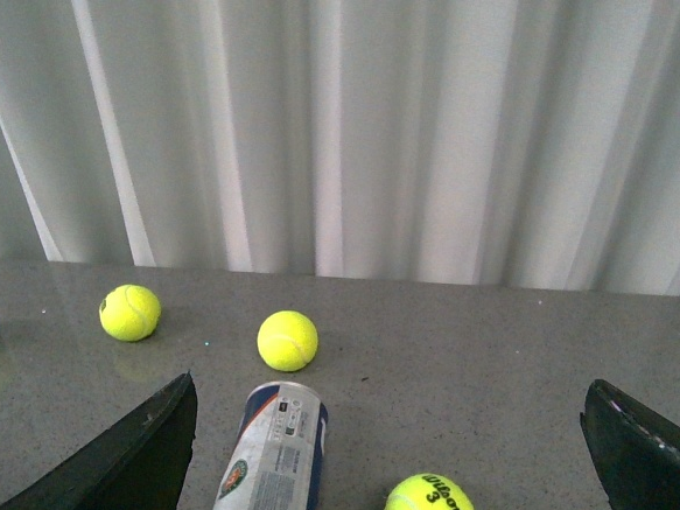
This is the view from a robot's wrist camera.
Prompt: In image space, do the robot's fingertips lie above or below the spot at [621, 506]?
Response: above

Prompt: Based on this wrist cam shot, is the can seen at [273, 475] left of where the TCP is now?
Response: yep

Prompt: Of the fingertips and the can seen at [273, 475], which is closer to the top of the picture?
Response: the fingertips

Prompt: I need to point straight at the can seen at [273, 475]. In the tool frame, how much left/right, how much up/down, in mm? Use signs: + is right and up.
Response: (-58, -205)

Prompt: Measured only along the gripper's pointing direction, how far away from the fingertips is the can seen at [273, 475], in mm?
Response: 136

